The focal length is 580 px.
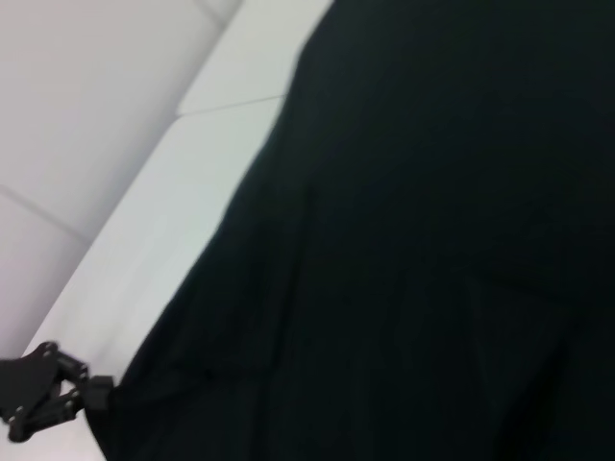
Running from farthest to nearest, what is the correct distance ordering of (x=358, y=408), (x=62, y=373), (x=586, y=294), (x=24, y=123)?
(x=24, y=123) > (x=62, y=373) > (x=358, y=408) > (x=586, y=294)

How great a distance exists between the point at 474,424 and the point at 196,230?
38.8 cm

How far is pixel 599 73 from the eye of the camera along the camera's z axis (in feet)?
1.201

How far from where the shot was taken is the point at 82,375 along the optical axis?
20.22 inches

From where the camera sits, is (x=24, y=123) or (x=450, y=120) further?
(x=24, y=123)

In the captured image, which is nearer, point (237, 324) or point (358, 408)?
point (358, 408)

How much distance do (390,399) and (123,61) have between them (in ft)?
2.229

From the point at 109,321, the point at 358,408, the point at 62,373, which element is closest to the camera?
the point at 358,408

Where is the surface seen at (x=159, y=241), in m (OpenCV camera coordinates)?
(-0.174, 0.011, 0.658)

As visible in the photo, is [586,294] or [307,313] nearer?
[586,294]

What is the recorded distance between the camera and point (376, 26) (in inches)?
23.20

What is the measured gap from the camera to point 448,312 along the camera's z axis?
34.3cm

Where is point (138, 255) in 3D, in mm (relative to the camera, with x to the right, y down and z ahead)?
(-201, 28, 673)

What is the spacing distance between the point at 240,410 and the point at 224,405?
19 millimetres

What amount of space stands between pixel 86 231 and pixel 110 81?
0.217 m

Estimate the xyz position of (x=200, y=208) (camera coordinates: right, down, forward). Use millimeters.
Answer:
(-123, -25, 632)

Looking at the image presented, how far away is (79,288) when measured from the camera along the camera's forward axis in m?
0.742

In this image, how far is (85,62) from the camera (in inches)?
31.57

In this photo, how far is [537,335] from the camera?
11.76 inches

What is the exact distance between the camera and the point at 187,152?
744 mm

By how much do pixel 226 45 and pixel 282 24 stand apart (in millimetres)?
136

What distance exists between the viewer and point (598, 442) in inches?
10.26

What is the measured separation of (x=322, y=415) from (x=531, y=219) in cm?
17.4
